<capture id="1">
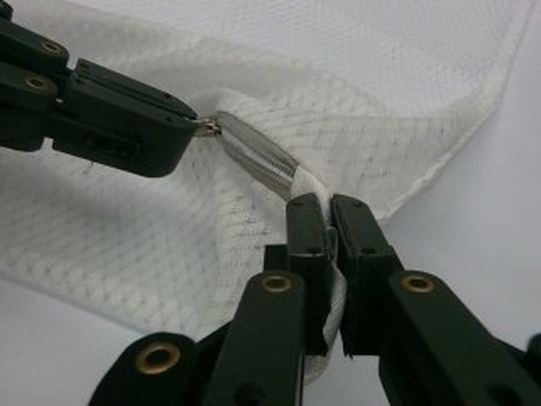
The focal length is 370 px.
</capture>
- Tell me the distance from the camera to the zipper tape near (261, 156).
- approx. 13.1 centimetres
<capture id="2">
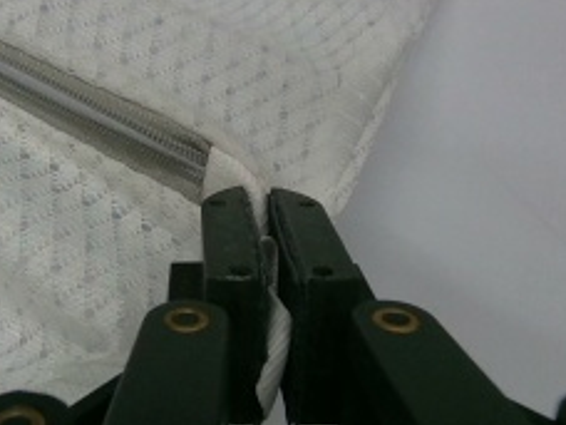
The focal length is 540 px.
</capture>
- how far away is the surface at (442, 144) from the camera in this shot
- approx. 17.9 centimetres
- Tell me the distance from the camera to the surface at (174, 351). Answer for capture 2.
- approx. 6.4 centimetres
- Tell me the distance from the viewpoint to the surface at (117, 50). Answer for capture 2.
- approx. 15.8 centimetres
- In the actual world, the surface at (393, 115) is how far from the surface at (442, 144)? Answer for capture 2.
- approx. 1.8 centimetres
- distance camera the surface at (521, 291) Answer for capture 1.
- approx. 17.0 centimetres
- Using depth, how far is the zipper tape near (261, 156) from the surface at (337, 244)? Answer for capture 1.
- approx. 5.3 centimetres
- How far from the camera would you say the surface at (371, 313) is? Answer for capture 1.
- approx. 7.6 centimetres
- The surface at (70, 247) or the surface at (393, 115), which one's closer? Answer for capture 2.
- the surface at (70, 247)
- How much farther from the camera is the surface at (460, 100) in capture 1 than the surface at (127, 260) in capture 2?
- 10.4 centimetres
